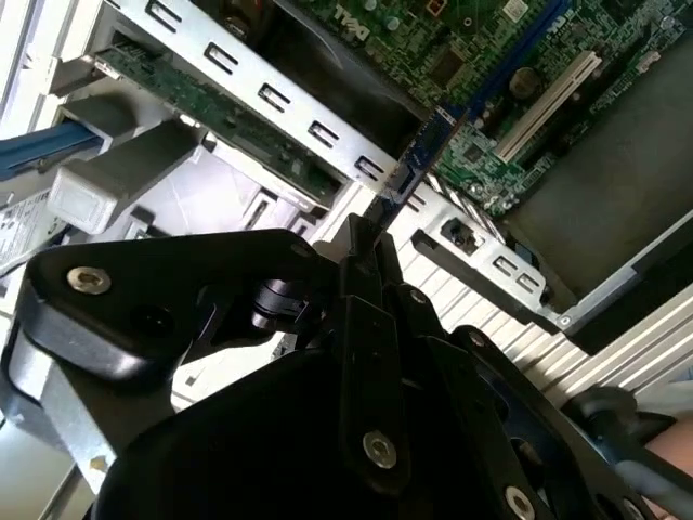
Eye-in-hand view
Work out how far the spot at x=493, y=274 is from the thin strip at x=421, y=152.
Approximately 8.1 cm
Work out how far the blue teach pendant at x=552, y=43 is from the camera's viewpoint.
Not in frame
